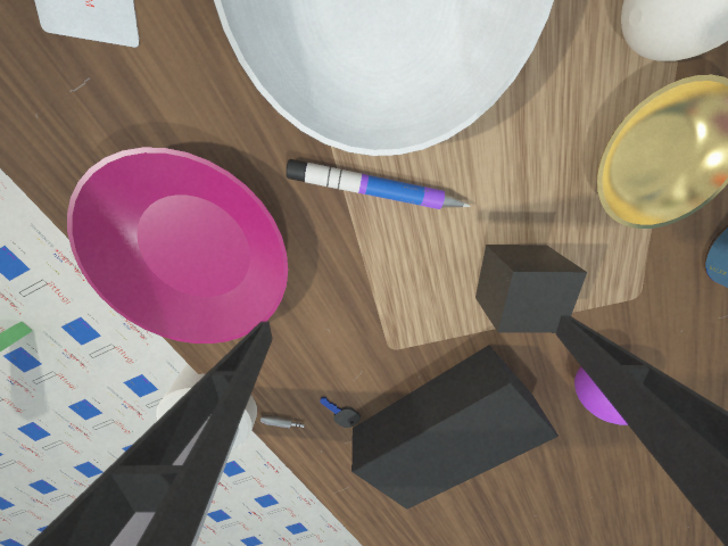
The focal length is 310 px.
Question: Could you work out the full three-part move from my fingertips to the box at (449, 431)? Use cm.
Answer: right: 5.5 cm, down: 17.3 cm, forward: 9.0 cm

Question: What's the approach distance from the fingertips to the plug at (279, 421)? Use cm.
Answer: ~12.7 cm

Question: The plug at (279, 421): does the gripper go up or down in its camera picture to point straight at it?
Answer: down

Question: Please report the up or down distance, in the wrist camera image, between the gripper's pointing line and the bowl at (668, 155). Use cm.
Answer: up: 4.6 cm

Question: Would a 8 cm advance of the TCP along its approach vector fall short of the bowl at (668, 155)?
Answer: yes

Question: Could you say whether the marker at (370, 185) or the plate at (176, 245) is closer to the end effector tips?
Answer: the marker

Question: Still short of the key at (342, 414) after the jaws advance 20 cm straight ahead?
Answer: no

